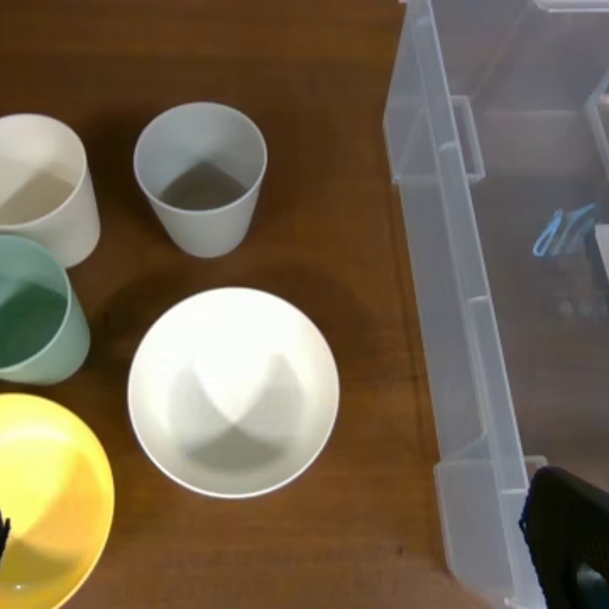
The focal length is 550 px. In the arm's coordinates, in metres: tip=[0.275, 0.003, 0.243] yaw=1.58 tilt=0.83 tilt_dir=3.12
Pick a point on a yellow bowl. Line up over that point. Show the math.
Yellow bowl: at (9, 433)
Going straight down, the gripper lands at: (252, 513)
Offset right in the picture ≈ -0.148 m
Offset up in the picture ≈ 0.044 m
Picture right, in the arm's axes = (cos(yaw), sin(yaw)) = (cos(1.58), sin(1.58)) = (-0.009, 1.000)
Picture up, in the arm's axes = (-sin(yaw), cos(yaw)) = (-1.000, -0.009)
Move = offset right × picture right + offset up × picture up = -0.148 × (-0.009, 1.000) + 0.044 × (-1.000, -0.009) = (-0.043, -0.148) m
New position = tip + move = (0.275, 0.003) + (-0.043, -0.148) = (0.232, -0.145) m
Length of the move = √((-0.043)² + (-0.148)²) = 0.154 m
Lined up to begin with (within 0.02 m)? 0.154 ≥ 0.02, so no
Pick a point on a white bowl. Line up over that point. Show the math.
White bowl: at (235, 374)
Going straight down, the gripper lands at: (252, 513)
Offset right in the picture ≈ -0.011 m
Offset up in the picture ≈ 0.086 m
Picture right, in the arm's axes = (cos(yaw), sin(yaw)) = (cos(1.58), sin(1.58)) = (-0.009, 1.000)
Picture up, in the arm's axes = (-sin(yaw), cos(yaw)) = (-1.000, -0.009)
Move = offset right × picture right + offset up × picture up = -0.011 × (-0.009, 1.000) + 0.086 × (-1.000, -0.009) = (-0.086, -0.012) m
New position = tip + move = (0.275, 0.003) + (-0.086, -0.012) = (0.189, -0.009) m
Length of the move = √((-0.086)² + (-0.012)²) = 0.087 m
Lined up to begin with (within 0.02 m)? 0.087 ≥ 0.02, so no
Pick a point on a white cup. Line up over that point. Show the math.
White cup: at (21, 188)
Going straight down, the gripper lands at: (252, 513)
Offset right in the picture ≈ -0.157 m
Offset up in the picture ≈ 0.201 m
Picture right, in the arm's axes = (cos(yaw), sin(yaw)) = (cos(1.58), sin(1.58)) = (-0.009, 1.000)
Picture up, in the arm's axes = (-sin(yaw), cos(yaw)) = (-1.000, -0.009)
Move = offset right × picture right + offset up × picture up = -0.157 × (-0.009, 1.000) + 0.201 × (-1.000, -0.009) = (-0.200, -0.159) m
New position = tip + move = (0.275, 0.003) + (-0.200, -0.159) = (0.075, -0.156) m
Length of the move = √((-0.200)² + (-0.159)²) = 0.256 m
Lined up to begin with (within 0.02 m)? 0.256 ≥ 0.02, so no
